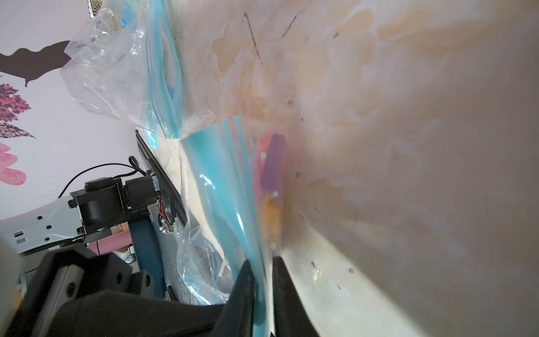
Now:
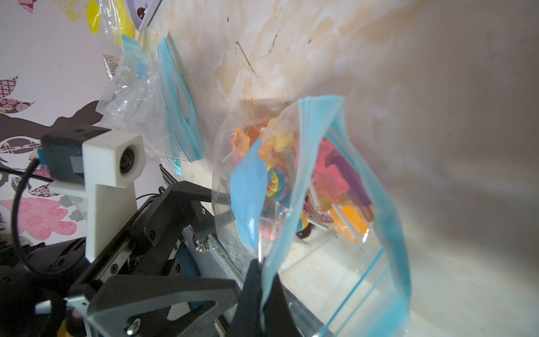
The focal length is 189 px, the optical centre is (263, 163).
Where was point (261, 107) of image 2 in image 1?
[259, 99]
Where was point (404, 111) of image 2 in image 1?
[436, 153]
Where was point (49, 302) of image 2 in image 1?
moved
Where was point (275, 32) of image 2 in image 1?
[294, 13]
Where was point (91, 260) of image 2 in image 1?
moved
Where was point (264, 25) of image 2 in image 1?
[283, 0]
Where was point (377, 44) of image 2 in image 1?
[425, 61]
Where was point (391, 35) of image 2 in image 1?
[447, 54]
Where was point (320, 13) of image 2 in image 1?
[359, 2]
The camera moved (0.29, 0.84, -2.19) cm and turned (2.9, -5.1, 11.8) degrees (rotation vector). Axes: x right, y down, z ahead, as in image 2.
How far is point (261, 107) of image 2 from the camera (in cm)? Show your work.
Match in image 1: (259, 99)
Lens distortion: small
Without the rotation = (259, 99) rotated by (-2.9, 5.1, -11.8) degrees = (264, 110)
Disparity in x = 264 - 261 = 3 px, too small to triangulate
Depth by eye ≈ 15.6 cm
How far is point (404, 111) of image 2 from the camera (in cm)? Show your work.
Match in image 1: (436, 153)
Lens distortion: small
Without the rotation = (436, 153) rotated by (-2.9, 5.1, -11.8) degrees = (463, 122)
Disparity in x = 463 - 404 = 59 px
Pixels from centre = 463 - 263 = 200 px
Depth = (focal length * move right - pixels from centre * move ahead) / disparity = (189 * 0.29 - 200 * (-2.19)) / 59 = (54.81 - (-438)) / 59 = 492.81 / 59 = 8.4 cm
